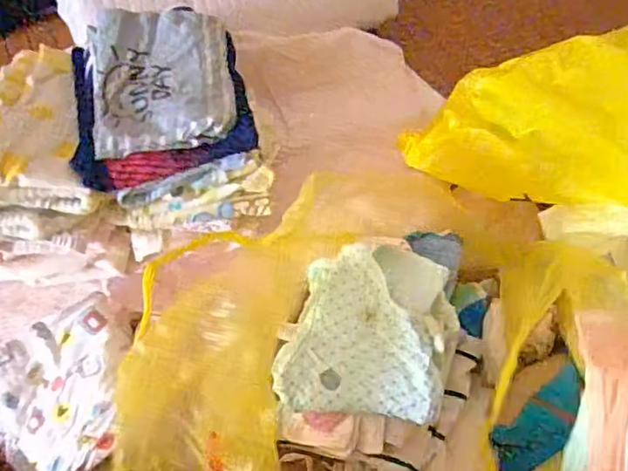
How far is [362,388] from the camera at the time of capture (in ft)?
1.49

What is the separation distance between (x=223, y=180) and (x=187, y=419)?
0.768ft

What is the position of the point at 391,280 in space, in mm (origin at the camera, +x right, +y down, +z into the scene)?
(64, 37, 486)

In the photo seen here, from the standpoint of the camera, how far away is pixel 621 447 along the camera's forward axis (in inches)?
12.27

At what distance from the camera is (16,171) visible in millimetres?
498

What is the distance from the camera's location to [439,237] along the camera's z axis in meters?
0.59

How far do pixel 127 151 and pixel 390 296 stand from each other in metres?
0.26

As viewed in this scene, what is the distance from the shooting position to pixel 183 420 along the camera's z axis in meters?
0.40

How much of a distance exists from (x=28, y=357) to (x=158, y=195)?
0.620ft

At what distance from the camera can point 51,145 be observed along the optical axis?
1.732 ft

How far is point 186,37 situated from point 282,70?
19.0 cm

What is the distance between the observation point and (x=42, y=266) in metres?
0.63

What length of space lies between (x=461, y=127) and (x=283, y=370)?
33.5 centimetres

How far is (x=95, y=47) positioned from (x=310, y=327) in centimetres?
34.4

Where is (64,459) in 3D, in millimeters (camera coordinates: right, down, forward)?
(-206, 185, 485)

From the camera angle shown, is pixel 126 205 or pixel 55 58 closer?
pixel 126 205

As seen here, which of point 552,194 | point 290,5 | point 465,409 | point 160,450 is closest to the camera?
point 160,450

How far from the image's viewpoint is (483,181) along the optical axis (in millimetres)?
634

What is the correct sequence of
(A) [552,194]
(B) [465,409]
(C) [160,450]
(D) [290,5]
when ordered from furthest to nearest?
(D) [290,5] > (A) [552,194] > (B) [465,409] > (C) [160,450]

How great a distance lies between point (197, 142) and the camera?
53.0cm

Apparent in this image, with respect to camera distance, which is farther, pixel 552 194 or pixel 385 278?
pixel 552 194

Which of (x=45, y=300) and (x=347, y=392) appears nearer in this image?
(x=347, y=392)

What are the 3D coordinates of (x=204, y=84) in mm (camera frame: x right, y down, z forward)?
(-104, -144, 558)
